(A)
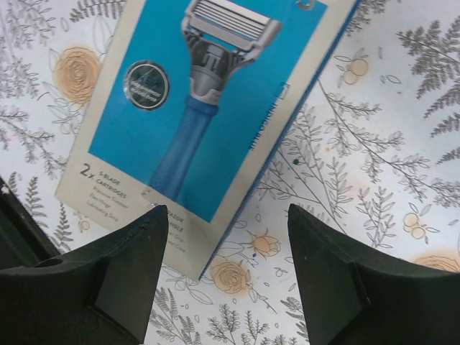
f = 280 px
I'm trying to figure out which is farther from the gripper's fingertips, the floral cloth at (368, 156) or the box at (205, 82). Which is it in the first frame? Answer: the floral cloth
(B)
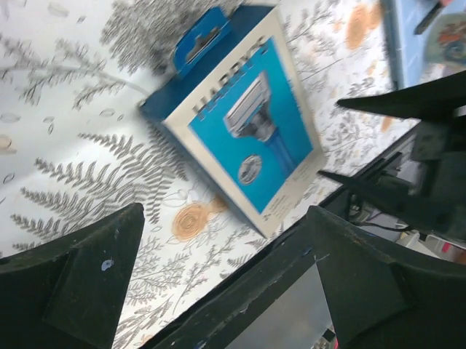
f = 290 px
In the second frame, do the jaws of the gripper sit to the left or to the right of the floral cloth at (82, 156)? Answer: right
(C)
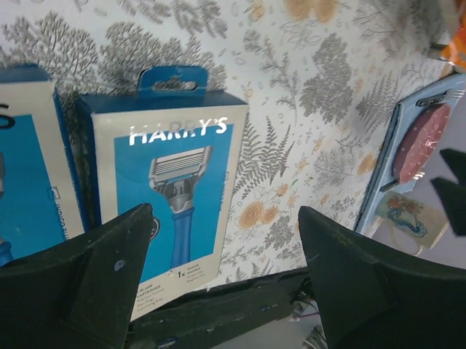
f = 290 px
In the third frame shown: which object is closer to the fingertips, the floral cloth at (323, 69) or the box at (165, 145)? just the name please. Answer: the box
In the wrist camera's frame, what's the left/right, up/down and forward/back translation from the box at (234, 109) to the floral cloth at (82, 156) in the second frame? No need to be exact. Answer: 0.10 metres to the left, 0.04 metres down and 0.02 metres back
